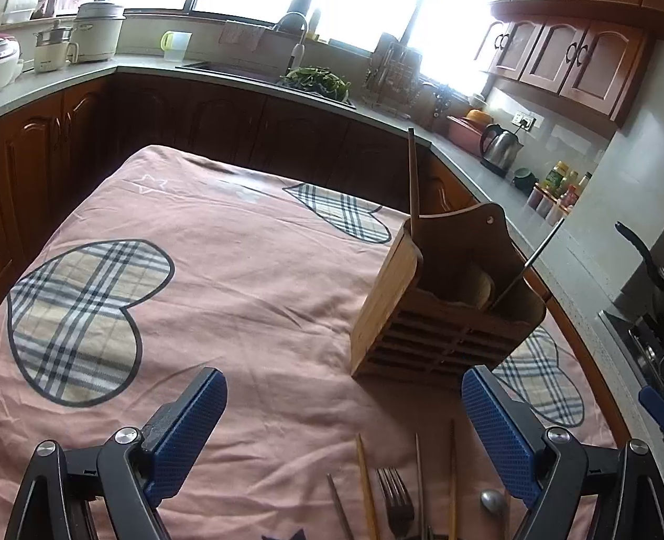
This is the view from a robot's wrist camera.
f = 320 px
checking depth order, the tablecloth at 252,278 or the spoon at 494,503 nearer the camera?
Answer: Should be the spoon.
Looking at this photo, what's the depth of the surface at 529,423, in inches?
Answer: Roughly 2.8 inches from the viewpoint.
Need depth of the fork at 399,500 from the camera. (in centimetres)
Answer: About 20.7 centimetres.
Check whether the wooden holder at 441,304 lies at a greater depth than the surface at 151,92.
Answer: no
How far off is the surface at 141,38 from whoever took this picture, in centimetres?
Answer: 128.0 centimetres or so.
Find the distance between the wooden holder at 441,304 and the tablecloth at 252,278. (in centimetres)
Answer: Close to 20.7 centimetres.
